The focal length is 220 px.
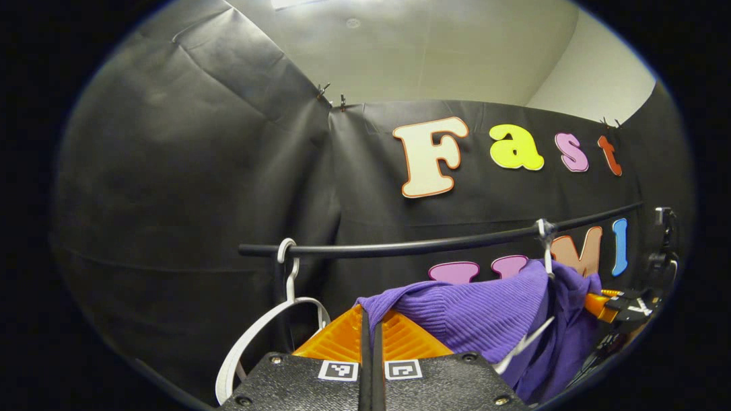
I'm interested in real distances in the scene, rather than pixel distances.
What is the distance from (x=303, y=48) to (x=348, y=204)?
168.6 centimetres

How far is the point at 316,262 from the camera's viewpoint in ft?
1.789

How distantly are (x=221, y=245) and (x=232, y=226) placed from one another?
0.047 metres

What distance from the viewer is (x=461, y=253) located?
23.70 inches

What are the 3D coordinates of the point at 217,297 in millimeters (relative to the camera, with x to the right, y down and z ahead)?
(-234, 166, 250)

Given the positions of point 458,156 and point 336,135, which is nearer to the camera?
point 458,156

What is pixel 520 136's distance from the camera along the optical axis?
66.7 centimetres

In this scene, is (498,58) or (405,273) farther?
(498,58)

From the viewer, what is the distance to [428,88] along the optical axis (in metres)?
1.831

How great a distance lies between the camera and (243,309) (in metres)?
0.289

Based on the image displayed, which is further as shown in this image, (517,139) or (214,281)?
(517,139)

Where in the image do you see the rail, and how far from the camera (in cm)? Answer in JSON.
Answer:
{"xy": [439, 245], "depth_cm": 24.3}

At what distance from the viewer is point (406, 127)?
30.40 inches

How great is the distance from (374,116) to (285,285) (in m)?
0.847

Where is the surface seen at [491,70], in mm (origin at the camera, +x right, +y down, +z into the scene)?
(1250, -1525, 1454)

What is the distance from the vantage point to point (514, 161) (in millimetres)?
646

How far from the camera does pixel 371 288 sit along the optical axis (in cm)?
59.4

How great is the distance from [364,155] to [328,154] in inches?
5.30
